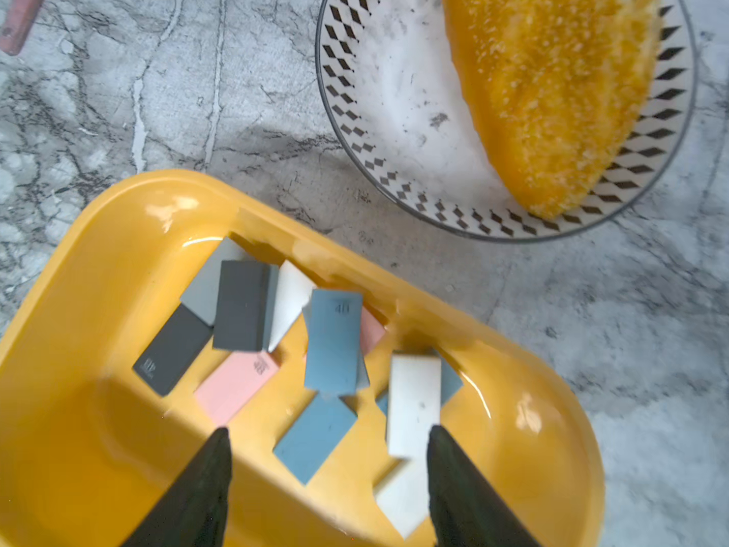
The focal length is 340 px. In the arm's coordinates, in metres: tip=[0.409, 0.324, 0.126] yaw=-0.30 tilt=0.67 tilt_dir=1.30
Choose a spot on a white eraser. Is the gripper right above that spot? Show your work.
White eraser: at (415, 371)
Spot straight below the gripper: (335, 392)
Error right in the picture ≈ 0.040 m
Error up in the picture ≈ 0.012 m
Picture right, in the arm's axes = (cos(yaw), sin(yaw)) = (cos(-0.30), sin(-0.30)) = (0.955, -0.296)
Picture up, in the arm's axes = (-sin(yaw), cos(yaw)) = (0.296, 0.955)
Move = error right · picture right + error up · picture up = 0.040 · (0.955, -0.296) + 0.012 · (0.296, 0.955) = (0.042, 0.000) m
Goal = tip + move = (0.409, 0.324) + (0.042, 0.000) = (0.451, 0.324) m
Distance to move = √(0.042² + 0.000²) = 0.042 m
Lined up (within 0.02 m)? 0.042 ≥ 0.02, so no
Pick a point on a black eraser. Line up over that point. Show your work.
Black eraser: at (178, 343)
Spot straight below the gripper: (335, 392)
Error right in the picture ≈ -0.092 m
Error up in the picture ≈ 0.023 m
Picture right, in the arm's axes = (cos(yaw), sin(yaw)) = (cos(-0.30), sin(-0.30)) = (0.955, -0.296)
Picture up, in the arm's axes = (-sin(yaw), cos(yaw)) = (0.296, 0.955)
Move = error right · picture right + error up · picture up = -0.092 · (0.955, -0.296) + 0.023 · (0.296, 0.955) = (-0.081, 0.049) m
Goal = tip + move = (0.409, 0.324) + (-0.081, 0.049) = (0.328, 0.373) m
Distance to move = √((-0.081)² + 0.049²) = 0.095 m
Already lined up (within 0.02 m)? 0.095 ≥ 0.02, so no
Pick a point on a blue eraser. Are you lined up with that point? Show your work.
Blue eraser: at (303, 449)
Spot straight below the gripper: (335, 392)
Error right in the picture ≈ -0.017 m
Error up in the picture ≈ -0.028 m
Picture right, in the arm's axes = (cos(yaw), sin(yaw)) = (cos(-0.30), sin(-0.30)) = (0.955, -0.296)
Picture up, in the arm's axes = (-sin(yaw), cos(yaw)) = (0.296, 0.955)
Move = error right · picture right + error up · picture up = -0.017 · (0.955, -0.296) + (-0.028) · (0.296, 0.955) = (-0.025, -0.022) m
Goal = tip + move = (0.409, 0.324) + (-0.025, -0.022) = (0.384, 0.302) m
Distance to move = √((-0.025)² + (-0.022)²) = 0.033 m
Lined up (within 0.02 m)? 0.033 ≥ 0.02, so no
